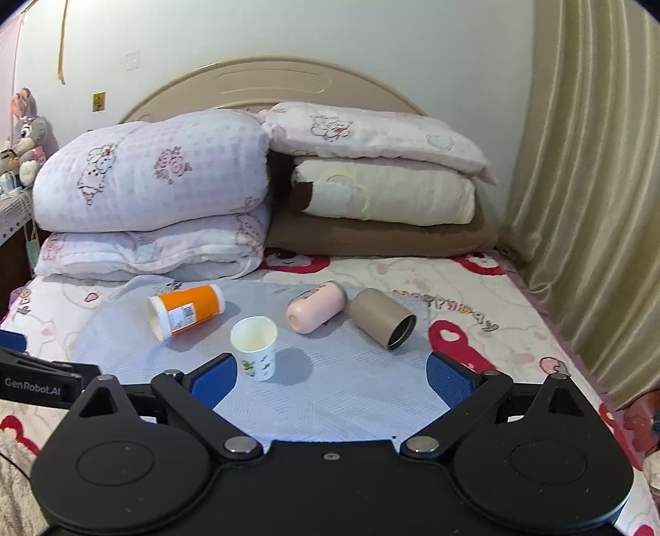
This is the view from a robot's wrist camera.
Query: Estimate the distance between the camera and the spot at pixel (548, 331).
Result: ~0.604 metres
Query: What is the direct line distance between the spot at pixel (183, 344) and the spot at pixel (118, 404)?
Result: ~0.475 metres
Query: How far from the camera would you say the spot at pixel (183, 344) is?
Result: ~0.486 metres
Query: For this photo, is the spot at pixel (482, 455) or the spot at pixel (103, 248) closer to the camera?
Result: The spot at pixel (482, 455)
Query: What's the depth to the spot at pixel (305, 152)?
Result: ~0.684 metres
